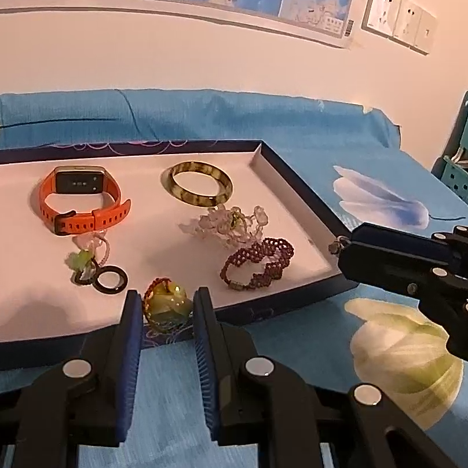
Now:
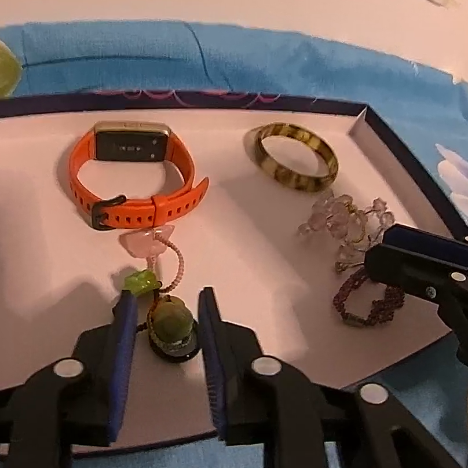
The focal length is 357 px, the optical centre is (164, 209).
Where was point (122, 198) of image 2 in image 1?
[73, 212]
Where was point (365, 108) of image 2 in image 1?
[260, 144]
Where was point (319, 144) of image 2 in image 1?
[220, 174]
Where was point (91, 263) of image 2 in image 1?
[54, 256]
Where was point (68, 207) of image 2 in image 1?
[38, 223]
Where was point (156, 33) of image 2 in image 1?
[98, 100]
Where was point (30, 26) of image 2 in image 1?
[5, 96]
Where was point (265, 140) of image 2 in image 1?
[176, 174]
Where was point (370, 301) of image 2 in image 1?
[251, 274]
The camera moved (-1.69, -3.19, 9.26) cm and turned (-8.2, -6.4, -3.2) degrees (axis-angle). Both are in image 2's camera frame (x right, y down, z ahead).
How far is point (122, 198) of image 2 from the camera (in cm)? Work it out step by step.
Same point in image 1: (73, 212)
Lens distortion: small
Corrected for the turn = (73, 212) rotated by (8.2, 6.4, 3.2) degrees = (115, 157)
Shift in y = 157 - 198 = -41 px
Pixels from centre = 157 - 209 = -52 px
Depth = (focal length * move down - pixels from centre * move ahead) / shift = (357 * (-3.19) - (-52) * 9.26) / (-41) = (-1138.83 - (-481.52)) / (-41) = -657.31 / (-41) = 16.0 cm
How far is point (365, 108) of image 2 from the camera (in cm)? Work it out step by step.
Same point in image 1: (260, 144)
Lens distortion: too large to triangulate
Depth: about 25.2 cm
